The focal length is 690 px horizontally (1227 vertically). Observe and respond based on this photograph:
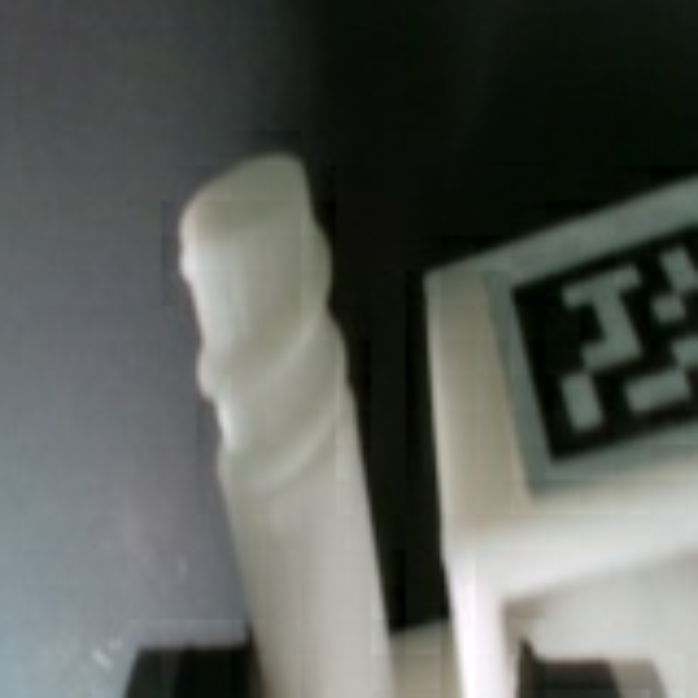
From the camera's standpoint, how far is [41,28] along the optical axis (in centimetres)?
7.7

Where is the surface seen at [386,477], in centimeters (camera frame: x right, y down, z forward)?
(0.5, 1.0, 9.2)

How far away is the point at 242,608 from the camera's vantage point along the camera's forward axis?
99 mm

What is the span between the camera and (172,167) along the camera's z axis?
0.081 metres

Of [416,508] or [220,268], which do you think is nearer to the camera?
[220,268]

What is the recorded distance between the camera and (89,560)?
0.317ft

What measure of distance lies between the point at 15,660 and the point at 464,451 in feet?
0.243

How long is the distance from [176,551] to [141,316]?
21mm

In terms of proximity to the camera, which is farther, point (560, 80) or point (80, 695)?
point (80, 695)

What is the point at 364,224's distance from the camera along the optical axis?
8.2 cm

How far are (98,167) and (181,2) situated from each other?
0.016 m

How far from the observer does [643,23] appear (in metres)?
0.075

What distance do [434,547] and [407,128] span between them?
0.112ft

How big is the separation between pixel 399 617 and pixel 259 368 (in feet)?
0.138

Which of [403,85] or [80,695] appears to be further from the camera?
[80,695]

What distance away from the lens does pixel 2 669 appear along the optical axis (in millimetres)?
103

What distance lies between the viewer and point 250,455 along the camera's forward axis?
66 mm

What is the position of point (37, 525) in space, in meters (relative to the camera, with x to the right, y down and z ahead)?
(-0.043, 0.014, 0.095)

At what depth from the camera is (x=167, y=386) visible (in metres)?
0.089

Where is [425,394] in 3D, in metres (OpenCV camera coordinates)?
(0.010, 0.003, 0.088)
